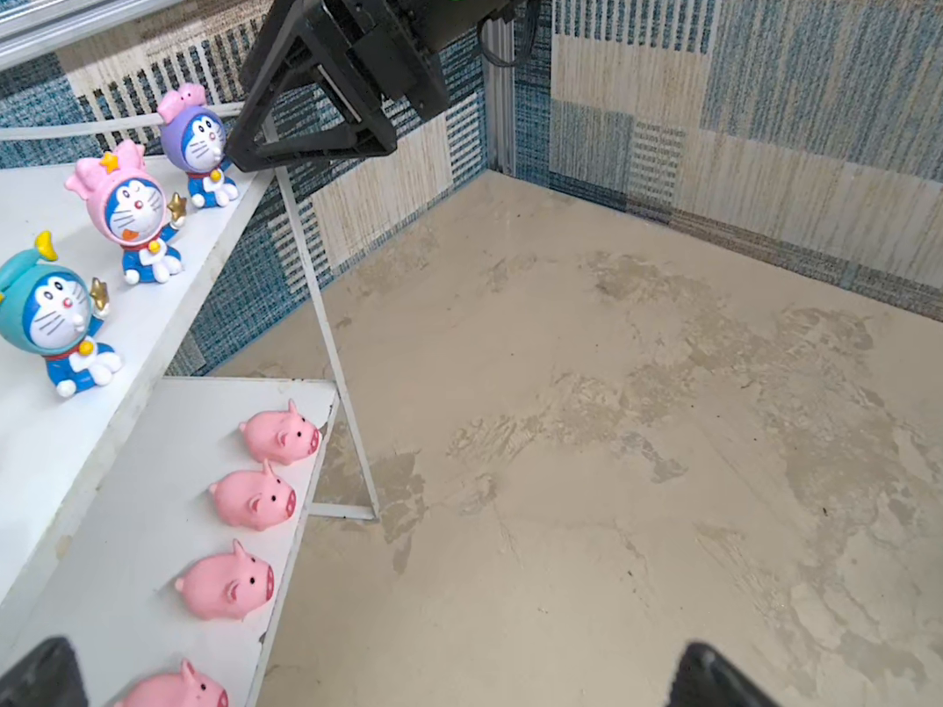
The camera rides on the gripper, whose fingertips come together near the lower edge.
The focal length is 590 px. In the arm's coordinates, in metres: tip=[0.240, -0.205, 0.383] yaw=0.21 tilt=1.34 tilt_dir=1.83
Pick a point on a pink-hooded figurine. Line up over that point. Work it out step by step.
Pink-hooded figurine: pixel (122, 196)
Where the gripper would land: below the picture
Error right in the picture ≈ -0.098 m
Error up in the picture ≈ 0.167 m
Picture right, in the arm's axes = (cos(yaw), sin(yaw)) = (cos(0.21), sin(0.21)) = (0.978, 0.208)
Picture up, in the arm's axes = (-sin(yaw), cos(yaw)) = (-0.208, 0.978)
Move = error right * picture right + error up * picture up = -0.098 * (0.978, 0.208) + 0.167 * (-0.208, 0.978) = (-0.131, 0.143) m
Goal = tip + move = (0.240, -0.205) + (-0.131, 0.143) = (0.109, -0.062) m
Length of the move = sqrt((-0.131)^2 + 0.143^2) = 0.194 m
Lined up to begin with (within 0.02 m)? 0.194 >= 0.02, so no
